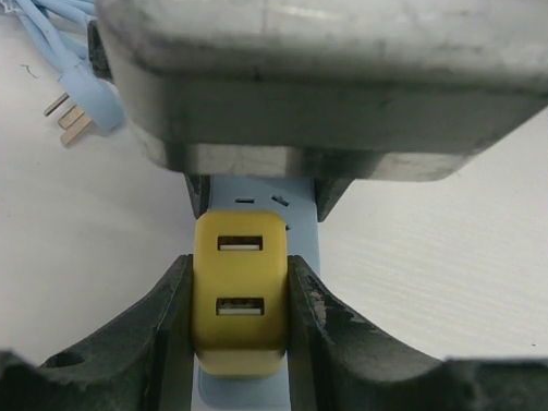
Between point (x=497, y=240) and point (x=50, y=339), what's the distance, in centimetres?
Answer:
Estimated: 20.7 cm.
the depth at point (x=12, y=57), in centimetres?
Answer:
It's roughly 28.1 cm from the lens.
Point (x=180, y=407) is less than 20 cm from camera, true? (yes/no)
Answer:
yes
